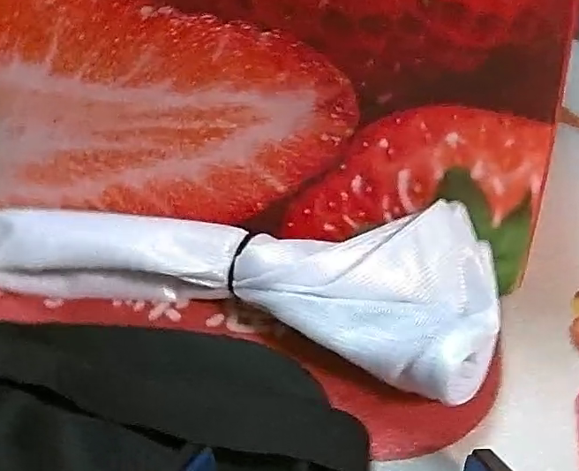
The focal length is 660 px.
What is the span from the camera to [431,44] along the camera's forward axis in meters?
0.18

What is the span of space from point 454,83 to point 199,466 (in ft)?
0.41

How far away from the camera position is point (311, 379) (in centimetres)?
18.4

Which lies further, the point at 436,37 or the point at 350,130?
the point at 350,130

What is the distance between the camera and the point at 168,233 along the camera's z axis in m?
0.22

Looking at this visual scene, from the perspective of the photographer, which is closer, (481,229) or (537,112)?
(537,112)

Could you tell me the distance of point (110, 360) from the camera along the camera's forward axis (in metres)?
0.17

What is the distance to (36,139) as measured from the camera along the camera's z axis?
0.727ft

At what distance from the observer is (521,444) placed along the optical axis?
174mm

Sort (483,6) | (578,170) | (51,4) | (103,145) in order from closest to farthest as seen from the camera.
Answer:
(483,6) → (51,4) → (103,145) → (578,170)

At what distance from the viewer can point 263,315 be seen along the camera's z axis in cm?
22.1

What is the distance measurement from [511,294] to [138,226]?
13.4 cm

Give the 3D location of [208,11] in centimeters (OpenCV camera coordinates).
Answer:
(-2.4, -6.6, 18.4)

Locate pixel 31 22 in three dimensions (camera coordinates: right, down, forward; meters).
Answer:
(-0.084, -0.070, 0.195)

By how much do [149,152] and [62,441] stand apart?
0.10 m

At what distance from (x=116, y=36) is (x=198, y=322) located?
99mm

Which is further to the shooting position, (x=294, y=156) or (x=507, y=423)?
(x=294, y=156)

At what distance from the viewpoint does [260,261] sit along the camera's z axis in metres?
0.20

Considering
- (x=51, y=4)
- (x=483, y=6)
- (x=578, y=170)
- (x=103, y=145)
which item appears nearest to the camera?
(x=483, y=6)

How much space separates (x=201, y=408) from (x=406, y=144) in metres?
0.10

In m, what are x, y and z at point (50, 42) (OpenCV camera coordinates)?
(-0.078, -0.064, 0.198)

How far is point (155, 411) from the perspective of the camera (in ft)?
0.49

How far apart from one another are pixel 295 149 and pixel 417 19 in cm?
5.7
